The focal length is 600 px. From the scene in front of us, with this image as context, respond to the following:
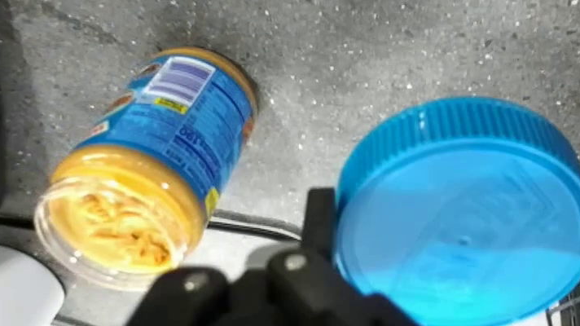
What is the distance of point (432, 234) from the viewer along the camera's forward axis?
157 millimetres

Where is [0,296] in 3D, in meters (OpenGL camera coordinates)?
(-0.220, -0.102, -0.487)

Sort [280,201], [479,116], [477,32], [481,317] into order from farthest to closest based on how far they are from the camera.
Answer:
[280,201] > [477,32] > [481,317] > [479,116]

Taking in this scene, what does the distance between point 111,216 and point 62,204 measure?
22mm

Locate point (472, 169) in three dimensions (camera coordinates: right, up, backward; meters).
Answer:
(0.046, -0.002, -0.146)

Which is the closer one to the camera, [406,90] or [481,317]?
[481,317]

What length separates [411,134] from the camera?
0.150 metres

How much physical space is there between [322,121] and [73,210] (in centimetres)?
14.9

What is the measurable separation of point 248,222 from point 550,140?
31.1 cm

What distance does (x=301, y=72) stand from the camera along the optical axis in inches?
13.60

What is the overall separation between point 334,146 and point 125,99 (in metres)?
0.129

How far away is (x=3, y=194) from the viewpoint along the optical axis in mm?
461

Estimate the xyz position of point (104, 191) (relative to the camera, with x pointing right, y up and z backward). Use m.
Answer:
(-0.080, -0.013, -0.272)

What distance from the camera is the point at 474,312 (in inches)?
6.66

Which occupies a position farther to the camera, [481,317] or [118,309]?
[118,309]

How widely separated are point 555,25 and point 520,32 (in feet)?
0.056

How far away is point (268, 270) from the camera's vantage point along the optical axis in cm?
12.1

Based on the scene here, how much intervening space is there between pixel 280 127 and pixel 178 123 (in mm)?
91

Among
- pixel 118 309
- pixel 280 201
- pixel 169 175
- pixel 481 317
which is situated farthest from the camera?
pixel 118 309

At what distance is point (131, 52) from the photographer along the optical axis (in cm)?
36.3

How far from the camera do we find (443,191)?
0.151 metres

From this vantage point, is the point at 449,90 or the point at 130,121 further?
the point at 449,90

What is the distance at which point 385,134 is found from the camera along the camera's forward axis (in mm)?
156
